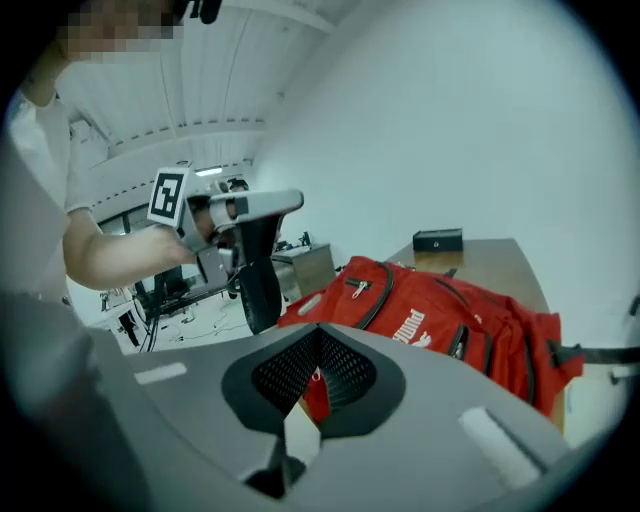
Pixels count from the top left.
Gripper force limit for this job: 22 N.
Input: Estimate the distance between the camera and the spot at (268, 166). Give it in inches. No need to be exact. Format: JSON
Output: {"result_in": 94}
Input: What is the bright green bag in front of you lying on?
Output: The bag is red; it's on a table.
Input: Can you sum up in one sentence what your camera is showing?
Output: A red bag lies on a table in front of my gripper while a person on the left holds another gripper-like device.
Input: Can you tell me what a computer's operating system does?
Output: It manages the computer's hardware and lets other programs run on it.
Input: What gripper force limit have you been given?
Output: My gripper force limit for this job is 22 N.
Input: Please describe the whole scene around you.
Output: I'm looking past my gripper at a red bag with zips and white lettering, lying on a table with a small dark box farther back. On the left, a person in a light top holds a device with a black-and-white square marker on it. Behind them is a white room with a ribbed ceiling, more furniture and cables on the floor.
